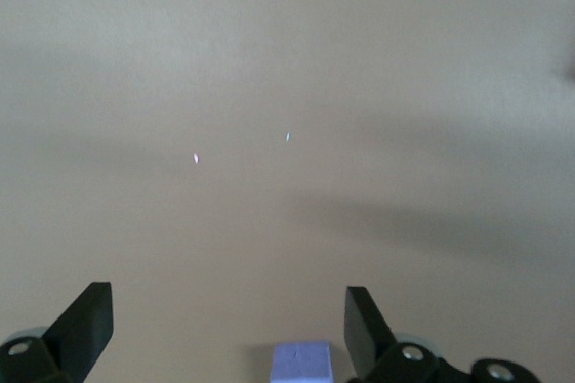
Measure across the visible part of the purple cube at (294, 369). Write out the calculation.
Real span ≈ 6.1 cm
Edges: (272, 369), (331, 369)
Span in the image = 331 − 272 = 59 px
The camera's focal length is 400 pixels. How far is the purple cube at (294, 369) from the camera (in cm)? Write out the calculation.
Distance from the camera = focal length × real span / span in the image = 400 × 6.1 / 59 = 41.4 cm
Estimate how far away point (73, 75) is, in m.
0.42
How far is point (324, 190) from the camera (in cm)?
41.4
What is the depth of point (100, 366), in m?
0.49
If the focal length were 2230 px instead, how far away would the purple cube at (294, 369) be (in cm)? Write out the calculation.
Distance from the camera = focal length × real span / span in the image = 2230 × 6.1 / 59 = 230.6 cm
